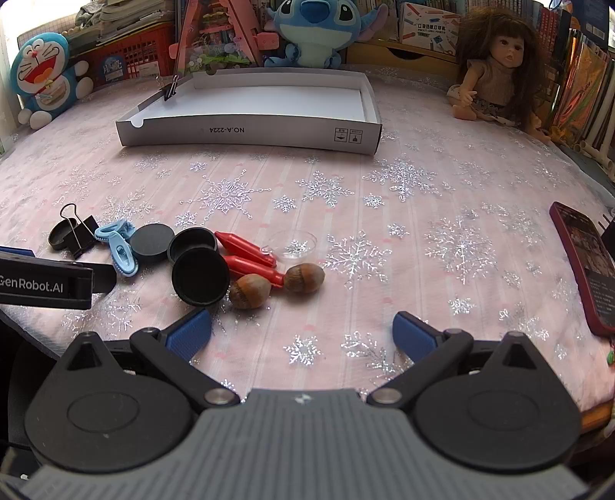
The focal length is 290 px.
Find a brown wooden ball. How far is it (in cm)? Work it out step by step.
Pixel: (248, 292)
Edge pixels: (229, 291), (270, 291)
Apparent span = 270 - 229 = 41 px
Actual span ≈ 2.3 cm
Depth = focal length × actual span / apparent span = 290 × 2.3 / 41 = 16.3 cm
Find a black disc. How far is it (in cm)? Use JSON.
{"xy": [150, 240], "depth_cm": 17.7}
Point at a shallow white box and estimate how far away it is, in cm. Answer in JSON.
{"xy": [272, 106], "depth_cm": 35.6}
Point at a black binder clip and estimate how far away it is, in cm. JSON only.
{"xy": [80, 240], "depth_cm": 17.8}
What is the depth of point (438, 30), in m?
0.402
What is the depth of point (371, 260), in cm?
18.5
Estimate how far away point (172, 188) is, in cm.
23.0
